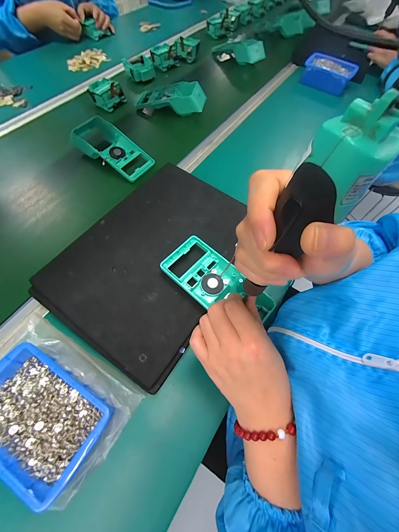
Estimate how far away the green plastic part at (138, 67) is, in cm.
68.2
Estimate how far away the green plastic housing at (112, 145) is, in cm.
50.4
